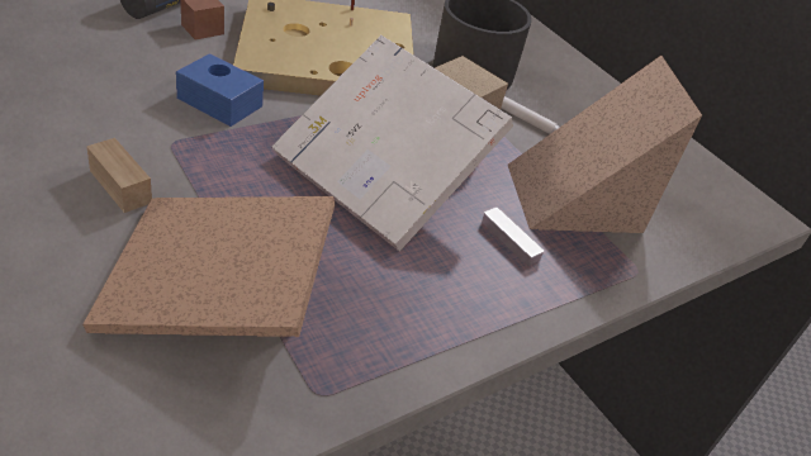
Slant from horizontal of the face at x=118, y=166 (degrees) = 0
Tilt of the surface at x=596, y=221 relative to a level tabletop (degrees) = 90
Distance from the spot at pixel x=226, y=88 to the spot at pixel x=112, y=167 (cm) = 15.6
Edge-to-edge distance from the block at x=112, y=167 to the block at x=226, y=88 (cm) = 11.2
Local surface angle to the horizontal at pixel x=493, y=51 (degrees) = 90
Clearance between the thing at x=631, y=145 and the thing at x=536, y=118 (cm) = 4.7
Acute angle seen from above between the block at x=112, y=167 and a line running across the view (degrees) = 49
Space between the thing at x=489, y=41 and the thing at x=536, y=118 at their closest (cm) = 0.6
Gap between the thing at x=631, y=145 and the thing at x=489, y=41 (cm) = 13.0
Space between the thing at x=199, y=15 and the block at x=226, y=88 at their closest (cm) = 8.3
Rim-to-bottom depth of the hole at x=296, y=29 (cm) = 0.8
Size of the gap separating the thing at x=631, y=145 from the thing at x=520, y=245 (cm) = 2.0
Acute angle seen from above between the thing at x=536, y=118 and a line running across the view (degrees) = 37
